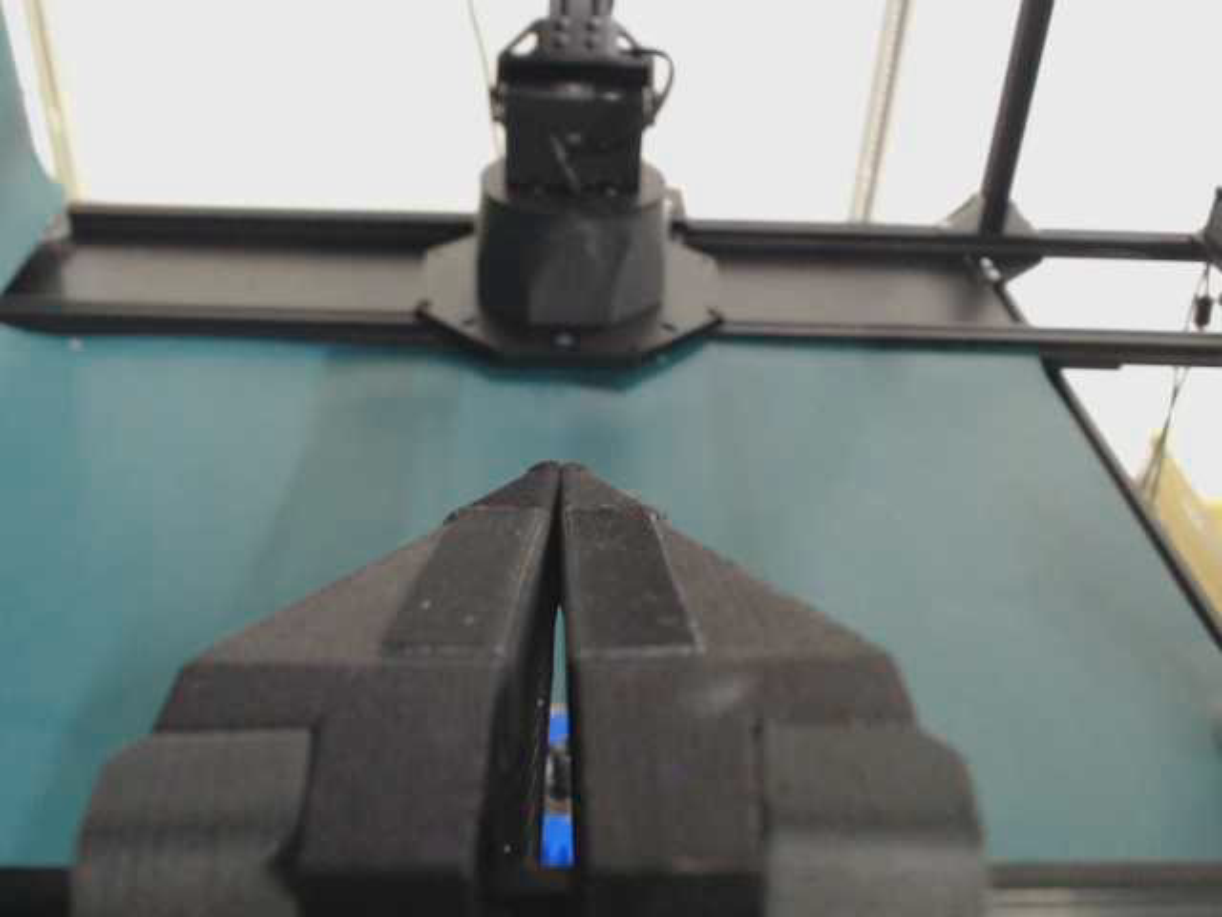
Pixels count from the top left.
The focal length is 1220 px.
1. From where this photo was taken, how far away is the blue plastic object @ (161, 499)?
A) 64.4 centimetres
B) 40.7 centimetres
A)
